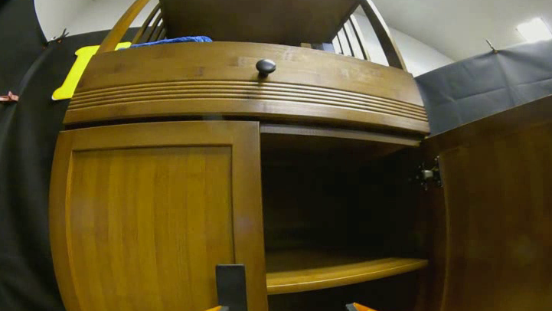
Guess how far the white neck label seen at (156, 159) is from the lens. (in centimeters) This image doesn't seem to have a white neck label in it.
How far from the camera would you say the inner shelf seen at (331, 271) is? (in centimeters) 31.9cm.
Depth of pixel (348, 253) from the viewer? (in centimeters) The depth is 45.5cm.
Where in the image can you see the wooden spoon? I don't see any wooden spoon in this image.
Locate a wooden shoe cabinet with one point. (247, 87)
